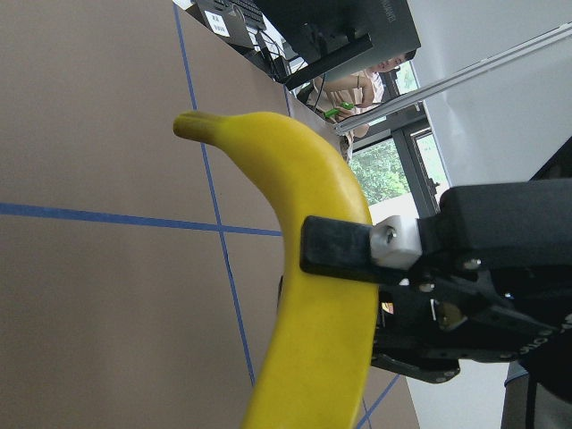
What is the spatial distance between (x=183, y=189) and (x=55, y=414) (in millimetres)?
311

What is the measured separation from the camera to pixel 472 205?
0.135 metres

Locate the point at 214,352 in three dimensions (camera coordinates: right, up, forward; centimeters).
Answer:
(-9.0, -17.0, 51.8)

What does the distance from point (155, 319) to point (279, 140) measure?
0.321 metres

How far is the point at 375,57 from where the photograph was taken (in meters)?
1.276

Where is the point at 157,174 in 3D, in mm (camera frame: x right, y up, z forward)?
(-162, 53, 526)

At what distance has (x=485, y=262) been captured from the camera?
0.439 ft

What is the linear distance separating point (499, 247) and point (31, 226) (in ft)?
1.204

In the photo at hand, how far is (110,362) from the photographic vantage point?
38.5 centimetres

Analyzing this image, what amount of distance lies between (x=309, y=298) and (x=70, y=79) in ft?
1.360

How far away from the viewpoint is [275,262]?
739 mm

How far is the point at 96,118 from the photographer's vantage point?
18.26 inches

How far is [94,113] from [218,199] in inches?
8.82

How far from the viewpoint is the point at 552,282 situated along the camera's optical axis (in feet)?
0.524

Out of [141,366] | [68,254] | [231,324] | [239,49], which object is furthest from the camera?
[239,49]

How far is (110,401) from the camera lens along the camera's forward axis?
37.3cm

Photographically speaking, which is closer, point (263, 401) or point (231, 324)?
point (263, 401)

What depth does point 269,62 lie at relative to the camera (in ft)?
4.002

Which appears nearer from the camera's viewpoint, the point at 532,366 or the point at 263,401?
the point at 263,401

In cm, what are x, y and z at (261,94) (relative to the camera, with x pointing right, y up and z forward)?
(-5.4, 27.1, 92.1)

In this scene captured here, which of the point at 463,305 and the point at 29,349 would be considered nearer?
the point at 463,305

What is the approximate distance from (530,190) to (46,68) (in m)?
0.456

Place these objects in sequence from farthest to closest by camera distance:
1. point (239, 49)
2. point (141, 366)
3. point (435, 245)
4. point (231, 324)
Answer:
point (239, 49)
point (231, 324)
point (141, 366)
point (435, 245)
